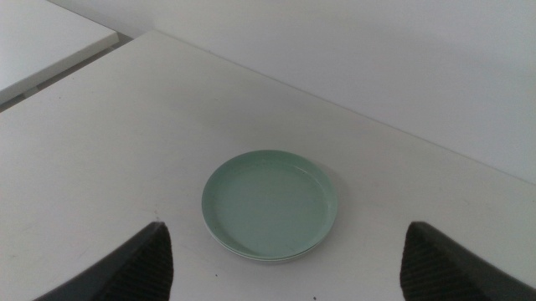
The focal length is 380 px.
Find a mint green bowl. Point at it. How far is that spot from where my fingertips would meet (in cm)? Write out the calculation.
Where the fingertips would meet: at (289, 250), depth: about 11.9 cm
Mint green bowl: at (270, 196), depth: about 55.3 cm
Forward = object depth - fingertip depth = 55.3 - 11.9 = 43.4 cm
Right of the fingertips: about -0.3 cm
Down from the fingertips: about 3.7 cm
Total distance = sqrt(forward^2 + right^2 + down^2) = sqrt(43.4^2 + (-0.3)^2 + 3.7^2) = 43.6 cm
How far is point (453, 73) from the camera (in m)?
0.545
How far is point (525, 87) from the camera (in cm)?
50.5
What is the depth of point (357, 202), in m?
0.554
